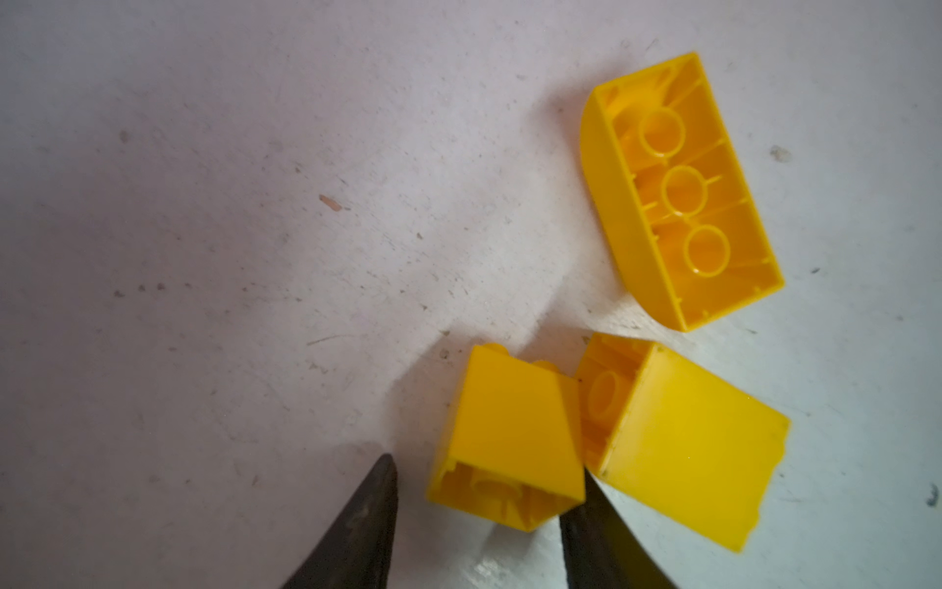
Prompt: Would the right arm have the shorter reach to the square yellow brick at x=688, y=443, if arms stood at the photo's left and right edges?
Response: Yes.

Prompt: Turn the photo upside down with a half-turn. Is the square yellow brick at x=688, y=443 then to the left or right of the sloped yellow brick at x=510, y=428?
Response: Left.

